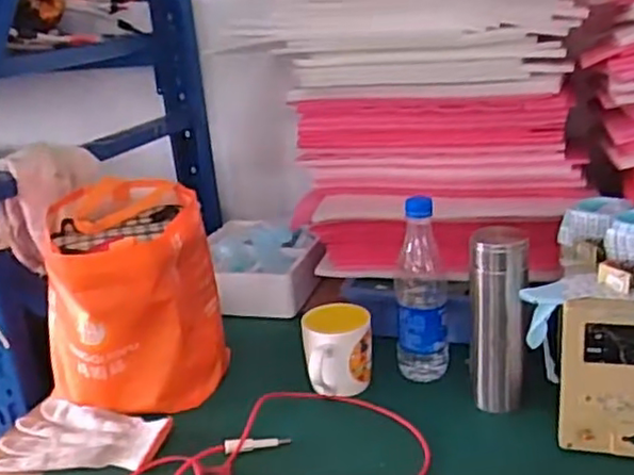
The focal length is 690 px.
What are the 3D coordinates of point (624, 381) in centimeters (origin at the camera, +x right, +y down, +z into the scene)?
(29.7, 13.9, 66.2)

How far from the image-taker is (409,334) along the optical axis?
0.826 m

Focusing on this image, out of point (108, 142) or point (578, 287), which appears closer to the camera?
point (578, 287)

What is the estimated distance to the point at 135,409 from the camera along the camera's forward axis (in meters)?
0.822

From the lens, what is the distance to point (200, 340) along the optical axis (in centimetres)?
85.4

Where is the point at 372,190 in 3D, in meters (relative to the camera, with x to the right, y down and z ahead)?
(0.082, -0.070, 1.017)

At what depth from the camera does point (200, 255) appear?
0.875 m

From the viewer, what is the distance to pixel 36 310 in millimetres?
896

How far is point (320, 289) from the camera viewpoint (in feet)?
3.613

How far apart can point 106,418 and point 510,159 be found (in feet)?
2.026

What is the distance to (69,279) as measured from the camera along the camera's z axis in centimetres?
73.6

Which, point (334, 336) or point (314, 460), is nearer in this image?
point (314, 460)

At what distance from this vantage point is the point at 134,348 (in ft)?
2.580

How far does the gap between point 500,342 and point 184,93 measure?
2.650 feet

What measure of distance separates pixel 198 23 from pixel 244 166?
278 mm

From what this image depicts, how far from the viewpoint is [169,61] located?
4.220 feet

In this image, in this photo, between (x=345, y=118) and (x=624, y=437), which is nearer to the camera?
(x=624, y=437)

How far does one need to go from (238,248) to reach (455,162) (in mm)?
389

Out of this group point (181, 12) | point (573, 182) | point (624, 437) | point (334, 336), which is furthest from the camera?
point (181, 12)

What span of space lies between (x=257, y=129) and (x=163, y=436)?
698 millimetres

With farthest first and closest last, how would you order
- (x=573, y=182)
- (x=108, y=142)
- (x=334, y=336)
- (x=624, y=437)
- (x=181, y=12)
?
(x=181, y=12)
(x=108, y=142)
(x=573, y=182)
(x=334, y=336)
(x=624, y=437)

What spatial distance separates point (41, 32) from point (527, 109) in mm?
727

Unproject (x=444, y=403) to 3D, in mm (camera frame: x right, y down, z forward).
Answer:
(154, 200, 830)
